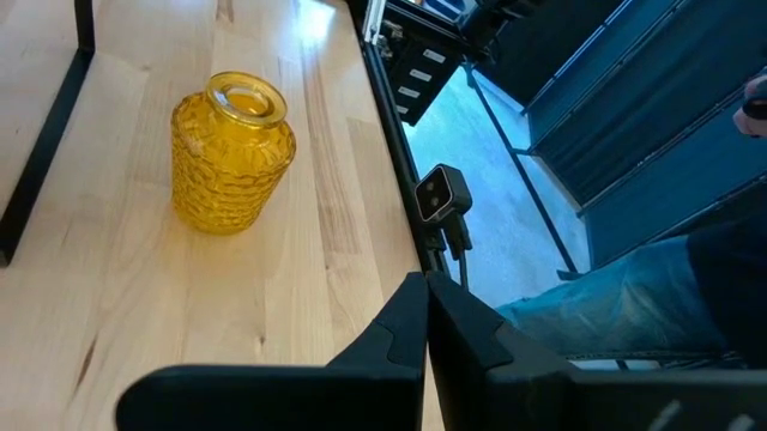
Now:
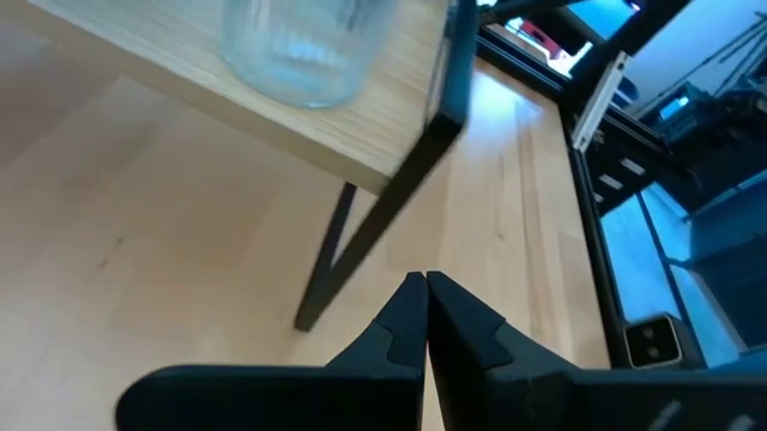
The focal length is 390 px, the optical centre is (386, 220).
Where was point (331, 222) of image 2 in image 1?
[40, 145]
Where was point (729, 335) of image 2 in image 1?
[567, 201]
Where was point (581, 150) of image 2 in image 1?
[373, 42]
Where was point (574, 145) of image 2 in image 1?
[365, 39]
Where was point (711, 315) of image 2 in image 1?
[553, 188]
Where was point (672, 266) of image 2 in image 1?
[519, 155]
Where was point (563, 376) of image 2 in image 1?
on the gripper
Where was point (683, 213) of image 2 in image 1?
[520, 108]
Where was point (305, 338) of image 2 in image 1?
[10, 273]
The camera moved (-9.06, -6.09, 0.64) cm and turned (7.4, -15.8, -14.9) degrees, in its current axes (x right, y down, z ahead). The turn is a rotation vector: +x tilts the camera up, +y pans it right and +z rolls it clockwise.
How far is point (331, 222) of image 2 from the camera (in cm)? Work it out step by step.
Match in image 1: (40, 145)
Lens distortion: small
Without the rotation = (40, 145) rotated by (-7.4, 15.8, 14.9) degrees = (220, 146)
Parallax in x = 220 - 331 = -111 px
Pixels from centre = 220 - 386 = -166 px
Depth = (focal length * move right - pixels from centre * move ahead) / parallax = (390 * (-9.06) - (-166) * 0.64) / (-111) = (-3533.4 - (-106.24)) / (-111) = -3427.16 / (-111) = 30.9 cm
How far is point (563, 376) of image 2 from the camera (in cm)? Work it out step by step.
Match in image 1: it moves with the camera, so can't triangulate
Depth by eye ~ 3.8 cm
